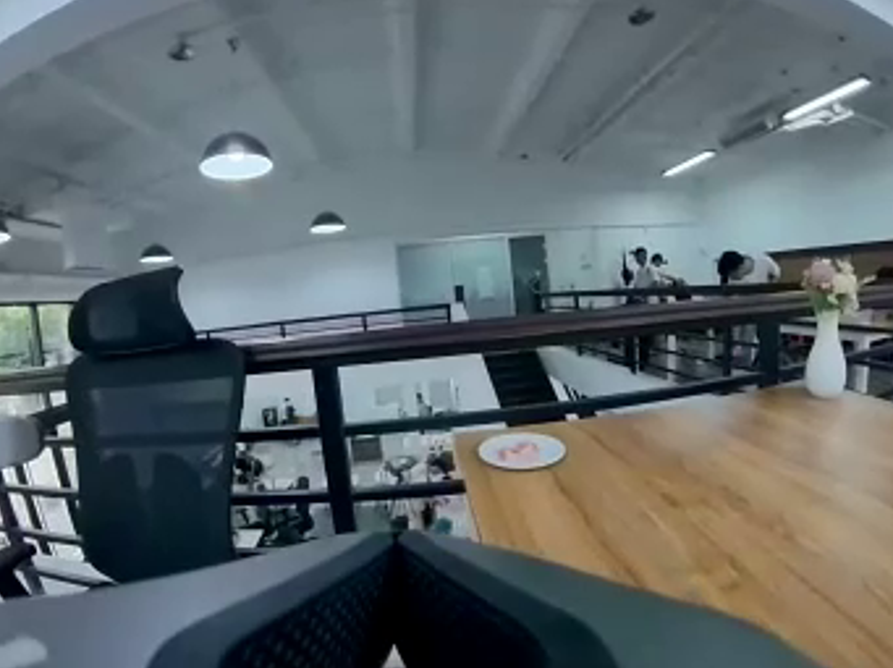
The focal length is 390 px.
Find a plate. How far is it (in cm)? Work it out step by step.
Pixel: (522, 451)
Edges: (477, 451), (564, 451)
Size in the image = 564 - 477 = 87 px
Physical size ≈ 15.5 cm
Distance = focal length · physical size / size in the image = 390 · 15.5 / 87 = 69.5 cm
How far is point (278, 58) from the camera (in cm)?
332.9
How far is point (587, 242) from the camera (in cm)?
564.6
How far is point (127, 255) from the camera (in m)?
5.555
